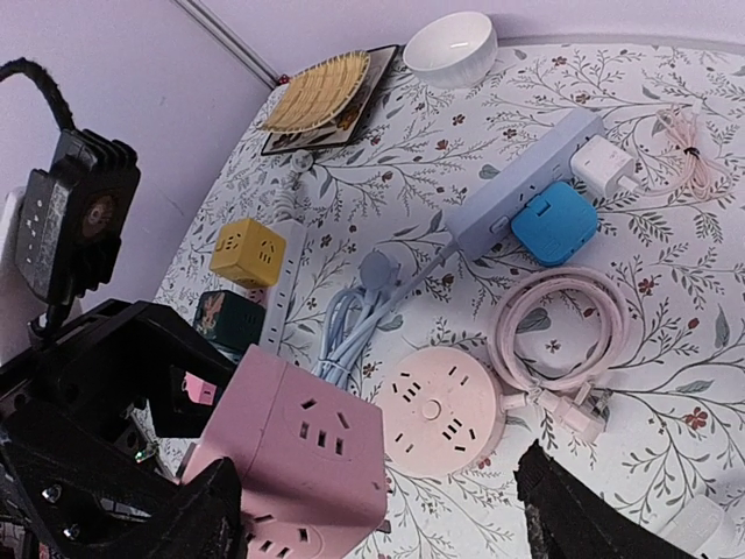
### What is the white plug @ (601, 163)'s position relative to the fingertips, in the tool frame (inches)?
I'd say 7.4 inches right, 2.0 inches up and 9.2 inches forward.

